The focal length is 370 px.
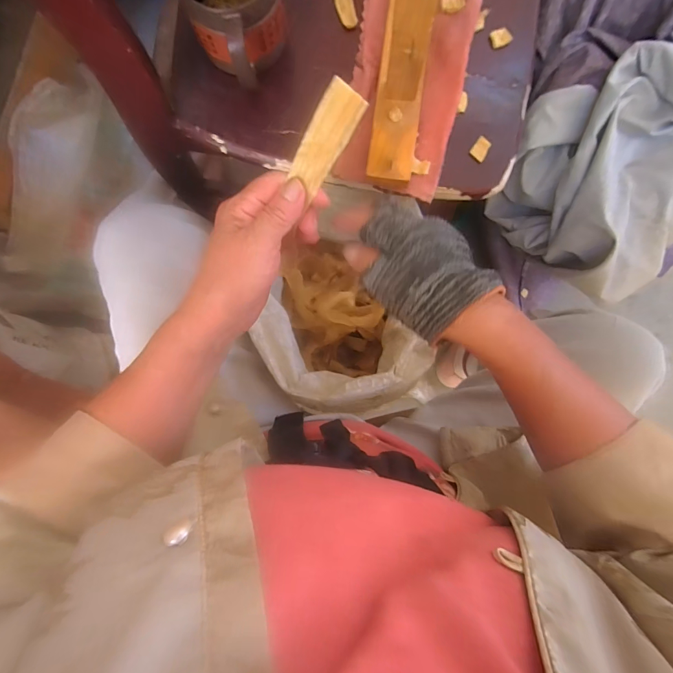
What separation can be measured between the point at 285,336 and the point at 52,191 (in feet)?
1.707

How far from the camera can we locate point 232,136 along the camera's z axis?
1.333 ft

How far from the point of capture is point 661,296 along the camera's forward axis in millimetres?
1116

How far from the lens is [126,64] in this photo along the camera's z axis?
32.5cm

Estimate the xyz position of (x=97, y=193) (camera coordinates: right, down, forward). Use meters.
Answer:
(-0.439, -0.263, 0.680)

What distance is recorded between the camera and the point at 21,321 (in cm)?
66.9

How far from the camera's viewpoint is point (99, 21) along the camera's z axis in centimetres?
28.6

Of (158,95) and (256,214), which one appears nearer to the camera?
(256,214)

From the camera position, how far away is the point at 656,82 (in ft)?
1.515

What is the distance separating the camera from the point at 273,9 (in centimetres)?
35.4

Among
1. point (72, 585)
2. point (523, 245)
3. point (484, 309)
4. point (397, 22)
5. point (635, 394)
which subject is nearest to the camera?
point (72, 585)

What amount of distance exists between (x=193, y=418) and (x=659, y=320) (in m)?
1.366

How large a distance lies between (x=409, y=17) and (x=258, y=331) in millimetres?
321

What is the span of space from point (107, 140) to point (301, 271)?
1.512 ft

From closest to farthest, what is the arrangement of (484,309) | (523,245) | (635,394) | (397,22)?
1. (484,309)
2. (397,22)
3. (635,394)
4. (523,245)

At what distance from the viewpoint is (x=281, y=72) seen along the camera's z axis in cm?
41.0

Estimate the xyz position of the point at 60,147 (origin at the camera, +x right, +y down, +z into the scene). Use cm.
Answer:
(-44.6, -30.5, 59.8)

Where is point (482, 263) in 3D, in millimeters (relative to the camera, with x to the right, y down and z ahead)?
(322, -162, 816)

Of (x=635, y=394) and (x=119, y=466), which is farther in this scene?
(x=635, y=394)

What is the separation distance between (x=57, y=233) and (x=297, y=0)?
1.814ft

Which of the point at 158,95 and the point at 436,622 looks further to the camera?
the point at 158,95

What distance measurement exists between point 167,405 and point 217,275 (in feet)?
0.327

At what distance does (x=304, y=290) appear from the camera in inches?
21.73
